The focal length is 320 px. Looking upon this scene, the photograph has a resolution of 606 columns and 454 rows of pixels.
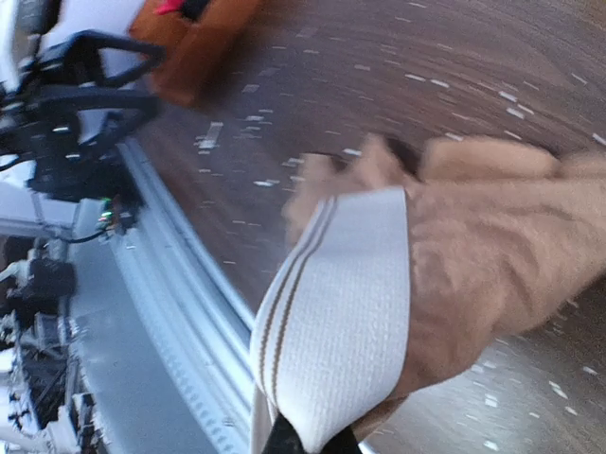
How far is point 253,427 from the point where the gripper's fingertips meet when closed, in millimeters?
212

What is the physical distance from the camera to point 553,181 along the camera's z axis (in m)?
0.138

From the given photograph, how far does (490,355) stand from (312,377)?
0.129 meters

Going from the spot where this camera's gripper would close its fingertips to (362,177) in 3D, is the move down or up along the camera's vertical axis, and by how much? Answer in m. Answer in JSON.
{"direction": "up", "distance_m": 0.087}

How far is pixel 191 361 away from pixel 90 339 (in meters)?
0.403

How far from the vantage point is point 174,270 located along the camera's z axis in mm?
343

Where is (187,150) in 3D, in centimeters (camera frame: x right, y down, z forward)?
(-14.1, -8.7, 35.3)

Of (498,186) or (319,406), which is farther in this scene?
(498,186)

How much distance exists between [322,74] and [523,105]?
15.8cm

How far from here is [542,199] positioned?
13.9 centimetres

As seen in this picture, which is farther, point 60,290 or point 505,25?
point 60,290

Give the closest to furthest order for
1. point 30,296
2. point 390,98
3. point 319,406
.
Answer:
point 319,406, point 390,98, point 30,296

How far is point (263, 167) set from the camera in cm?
27.4

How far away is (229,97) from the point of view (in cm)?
31.7

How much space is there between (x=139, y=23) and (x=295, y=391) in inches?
24.87

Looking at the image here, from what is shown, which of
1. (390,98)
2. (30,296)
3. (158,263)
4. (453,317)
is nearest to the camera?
(453,317)

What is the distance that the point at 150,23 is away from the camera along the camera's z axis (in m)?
0.419

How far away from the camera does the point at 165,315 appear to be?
346 millimetres

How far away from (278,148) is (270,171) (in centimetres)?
2.1

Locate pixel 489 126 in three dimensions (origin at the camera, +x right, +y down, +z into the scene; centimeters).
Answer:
(11.0, -6.0, 16.7)

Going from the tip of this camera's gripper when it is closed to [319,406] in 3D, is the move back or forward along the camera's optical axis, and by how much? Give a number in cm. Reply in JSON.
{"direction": "back", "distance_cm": 1.7}

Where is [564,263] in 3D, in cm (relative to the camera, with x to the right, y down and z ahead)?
(12.6, 1.9, 12.1)

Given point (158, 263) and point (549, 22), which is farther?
point (158, 263)

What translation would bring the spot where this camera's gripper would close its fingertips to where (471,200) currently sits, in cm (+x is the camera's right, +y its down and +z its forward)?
(8.8, -6.8, 6.9)

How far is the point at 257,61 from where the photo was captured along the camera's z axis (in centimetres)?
29.8

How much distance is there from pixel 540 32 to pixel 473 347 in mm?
197

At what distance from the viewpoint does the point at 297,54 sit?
26.5 cm
